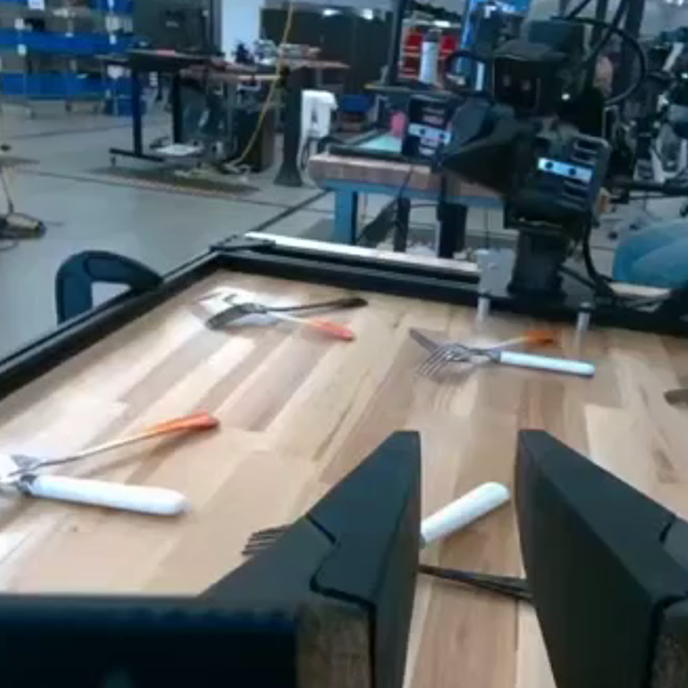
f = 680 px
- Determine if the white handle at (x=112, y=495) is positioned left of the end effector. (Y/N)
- Y.
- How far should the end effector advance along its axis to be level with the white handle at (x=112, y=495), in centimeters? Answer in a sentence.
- The white handle at (x=112, y=495) lies ahead of the gripper tips, along the gripper axis, by 22.7 centimeters.
